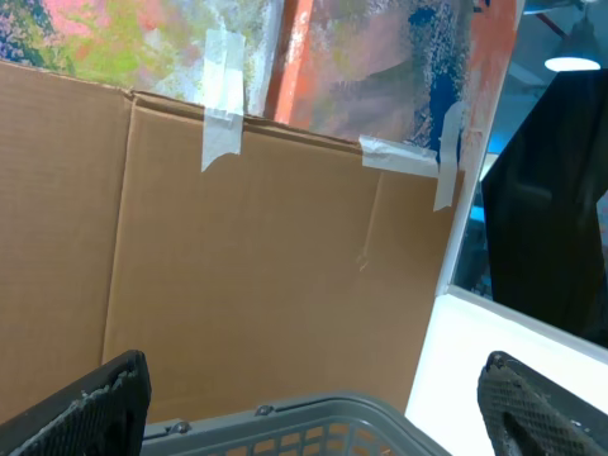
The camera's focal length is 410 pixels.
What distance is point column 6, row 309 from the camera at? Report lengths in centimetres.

40.7

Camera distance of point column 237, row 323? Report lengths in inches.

22.1

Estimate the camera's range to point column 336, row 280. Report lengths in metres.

0.644

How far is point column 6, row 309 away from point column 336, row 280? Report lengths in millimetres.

417

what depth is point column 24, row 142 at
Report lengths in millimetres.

382

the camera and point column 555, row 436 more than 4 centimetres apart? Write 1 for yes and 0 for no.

1

